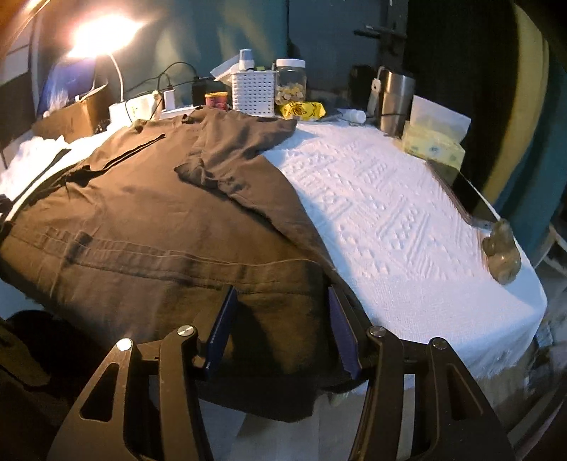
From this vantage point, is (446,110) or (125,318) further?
(446,110)

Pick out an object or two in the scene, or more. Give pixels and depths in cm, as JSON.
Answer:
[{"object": "brown shirt", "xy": [170, 220], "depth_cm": 17.3}, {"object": "white-covered bench", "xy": [408, 220], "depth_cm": 18.9}]

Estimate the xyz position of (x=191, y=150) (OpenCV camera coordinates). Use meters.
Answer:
(-0.127, -0.113, 0.278)

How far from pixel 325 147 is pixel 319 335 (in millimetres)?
284

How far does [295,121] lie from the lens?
35.0 centimetres

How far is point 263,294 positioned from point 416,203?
0.201m

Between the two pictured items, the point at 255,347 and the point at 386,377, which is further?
the point at 255,347

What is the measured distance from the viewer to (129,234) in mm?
157

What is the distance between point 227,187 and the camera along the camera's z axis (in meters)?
0.195

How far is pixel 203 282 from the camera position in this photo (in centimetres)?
12.9

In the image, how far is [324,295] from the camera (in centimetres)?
11.7

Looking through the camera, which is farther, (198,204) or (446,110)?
(446,110)

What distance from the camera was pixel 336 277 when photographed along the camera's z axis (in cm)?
12.2

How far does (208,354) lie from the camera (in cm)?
6.6

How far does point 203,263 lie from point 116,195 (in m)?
0.165

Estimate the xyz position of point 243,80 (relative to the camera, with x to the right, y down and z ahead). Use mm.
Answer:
(-82, -327, 392)

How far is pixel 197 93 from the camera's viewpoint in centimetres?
46.1

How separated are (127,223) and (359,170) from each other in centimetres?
27.2
